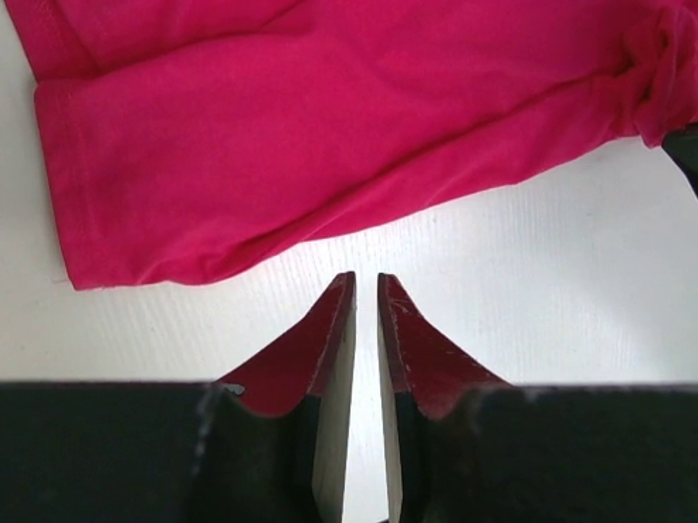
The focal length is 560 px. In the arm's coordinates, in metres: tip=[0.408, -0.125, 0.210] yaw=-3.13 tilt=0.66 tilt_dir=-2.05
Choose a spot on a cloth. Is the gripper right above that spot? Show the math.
Cloth: pixel (280, 61)
Where the gripper would land: (258, 156)
Error right in the image: about 0.014 m
Error up in the image: about 0.052 m
Image right, in the arm's axes = (cos(yaw), sin(yaw)) = (cos(-3.13), sin(-3.13)) = (-1.000, -0.012)
Image up, in the arm's axes = (-sin(yaw), cos(yaw)) = (0.012, -1.000)
Move = error right * image right + error up * image up = 0.014 * (-1.000, -0.012) + 0.052 * (0.012, -1.000) = (-0.013, -0.052) m
Target = tip + move = (0.408, -0.125) + (-0.013, -0.052) = (0.395, -0.177) m
Distance to move = sqrt((-0.013)^2 + (-0.052)^2) = 0.054 m
Lined up (within 0.02 m)? 0.054 >= 0.02, so no
